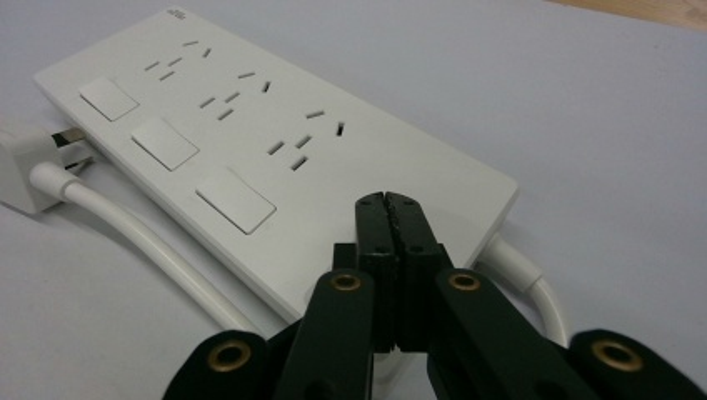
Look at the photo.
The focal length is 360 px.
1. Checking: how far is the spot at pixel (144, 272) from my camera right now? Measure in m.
The depth is 0.139 metres.
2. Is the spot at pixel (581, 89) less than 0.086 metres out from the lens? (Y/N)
N
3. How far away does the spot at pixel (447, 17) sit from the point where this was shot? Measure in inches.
Close to 9.3 inches.
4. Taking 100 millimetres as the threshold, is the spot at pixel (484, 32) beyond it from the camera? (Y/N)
Y
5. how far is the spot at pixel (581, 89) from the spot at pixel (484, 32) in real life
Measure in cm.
I get 6.9 centimetres.
